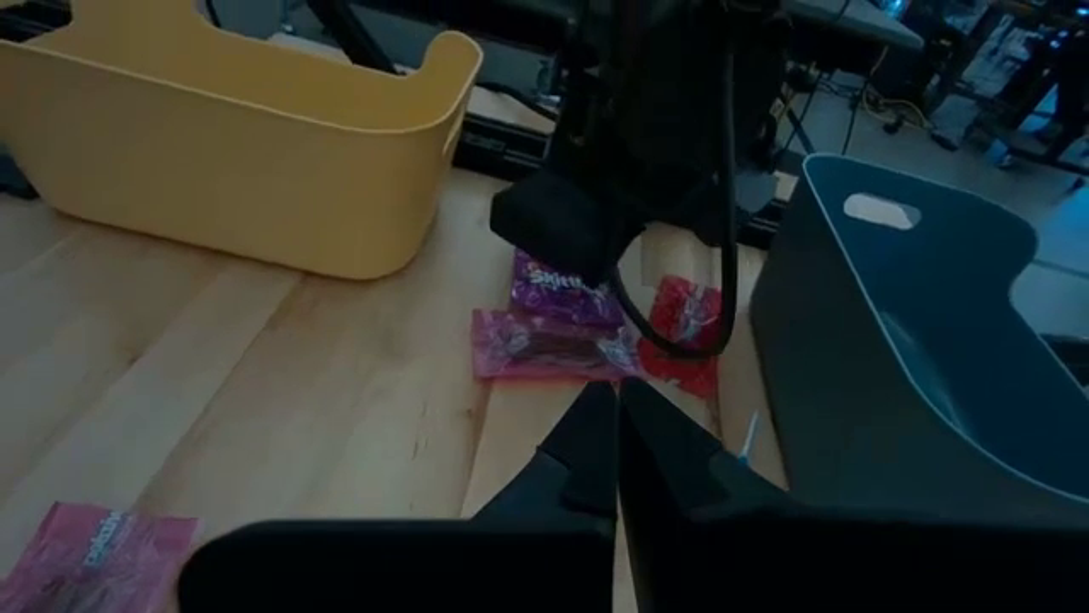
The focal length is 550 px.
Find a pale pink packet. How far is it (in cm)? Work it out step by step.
Location: (528, 346)
Edge pixels: (471, 343), (633, 348)
Size in the image = sqrt((633 - 471)**2 + (348 - 343)**2) = 162 px
True size ~ 10.8 cm
Depth = focal length * true size / size in the image = 550 * 10.8 / 162 = 36.7 cm
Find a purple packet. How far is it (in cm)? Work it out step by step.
Location: (550, 292)
Edge pixels: (514, 277), (623, 322)
Size in the image = sqrt((623 - 514)**2 + (322 - 277)**2) = 118 px
True size ~ 8.3 cm
Depth = focal length * true size / size in the image = 550 * 8.3 / 118 = 38.7 cm
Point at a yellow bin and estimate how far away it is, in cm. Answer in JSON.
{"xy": [194, 135], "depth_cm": 28.1}
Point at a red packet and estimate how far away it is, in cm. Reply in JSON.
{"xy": [104, 555], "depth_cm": 21.6}
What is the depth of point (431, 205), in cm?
35.6
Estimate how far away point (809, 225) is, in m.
0.343
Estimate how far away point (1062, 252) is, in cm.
279.2
